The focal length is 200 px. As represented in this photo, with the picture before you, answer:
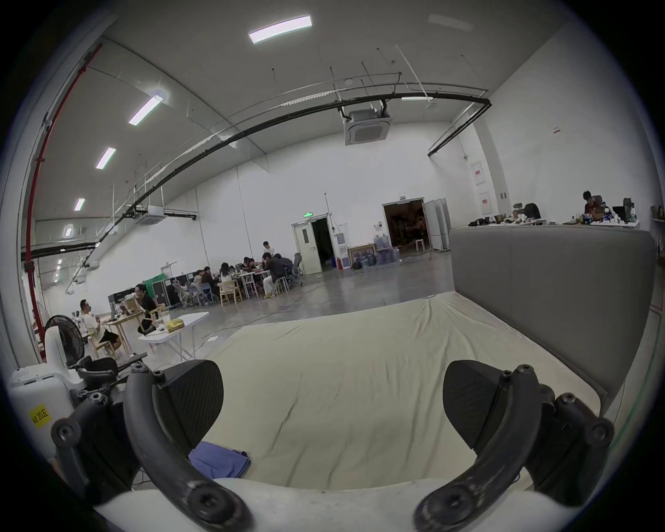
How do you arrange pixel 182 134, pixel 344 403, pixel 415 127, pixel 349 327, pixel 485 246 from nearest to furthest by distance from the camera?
pixel 344 403
pixel 485 246
pixel 349 327
pixel 182 134
pixel 415 127

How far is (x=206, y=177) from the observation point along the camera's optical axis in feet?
23.137

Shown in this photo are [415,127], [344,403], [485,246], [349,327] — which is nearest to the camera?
[344,403]

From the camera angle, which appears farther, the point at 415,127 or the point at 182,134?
the point at 415,127

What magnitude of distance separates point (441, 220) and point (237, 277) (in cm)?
674.5

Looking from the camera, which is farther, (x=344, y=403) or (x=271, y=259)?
(x=271, y=259)

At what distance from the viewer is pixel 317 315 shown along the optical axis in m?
3.154

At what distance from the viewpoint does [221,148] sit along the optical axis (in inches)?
213.36

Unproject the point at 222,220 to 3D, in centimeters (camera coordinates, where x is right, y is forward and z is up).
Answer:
(-475.8, 753.5, 196.1)

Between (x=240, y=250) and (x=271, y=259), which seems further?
(x=240, y=250)

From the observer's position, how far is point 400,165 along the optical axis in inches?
259.77

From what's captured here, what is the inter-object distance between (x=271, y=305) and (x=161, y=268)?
29.779 feet

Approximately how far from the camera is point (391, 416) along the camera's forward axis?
20.24 inches

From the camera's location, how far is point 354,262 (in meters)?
6.696

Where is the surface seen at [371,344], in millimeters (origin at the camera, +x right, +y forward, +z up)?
(218, 1028, -436)

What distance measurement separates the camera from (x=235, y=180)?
724.0 centimetres

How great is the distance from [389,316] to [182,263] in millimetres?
10397

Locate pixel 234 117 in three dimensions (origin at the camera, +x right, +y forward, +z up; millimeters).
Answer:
(-2727, 3991, 4134)

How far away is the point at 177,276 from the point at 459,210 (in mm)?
11938

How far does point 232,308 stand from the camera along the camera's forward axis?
4.689 metres

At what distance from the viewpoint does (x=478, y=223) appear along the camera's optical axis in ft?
14.676

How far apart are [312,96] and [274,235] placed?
210.96 inches

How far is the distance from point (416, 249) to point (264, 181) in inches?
263.43
